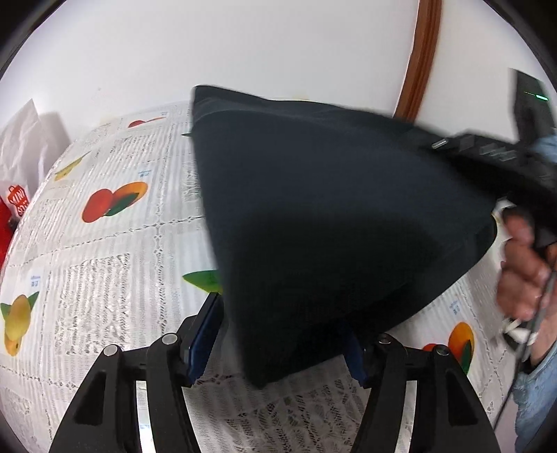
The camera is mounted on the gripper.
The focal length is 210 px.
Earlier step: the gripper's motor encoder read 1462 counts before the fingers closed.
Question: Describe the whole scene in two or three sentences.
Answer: A dark piece of fabric is draped over a white, speckled surface decorated with colorful fruit prints, with two black gripper fingers at the bottom of the view. On the right, a person's hand holds another black device near the fabric. A strip of brown wood stands behind the surface, and part of a white plastic bag with red markings shows at the left edge.

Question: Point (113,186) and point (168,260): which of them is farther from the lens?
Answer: point (113,186)

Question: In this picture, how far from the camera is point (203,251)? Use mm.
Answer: 157

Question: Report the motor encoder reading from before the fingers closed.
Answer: 1462 counts

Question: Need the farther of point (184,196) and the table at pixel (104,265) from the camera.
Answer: point (184,196)

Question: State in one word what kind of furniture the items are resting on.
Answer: table

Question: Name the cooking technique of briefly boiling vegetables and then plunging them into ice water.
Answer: blanching

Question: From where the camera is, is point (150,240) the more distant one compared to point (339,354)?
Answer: Yes.

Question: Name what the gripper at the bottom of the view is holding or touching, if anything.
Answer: dark fabric

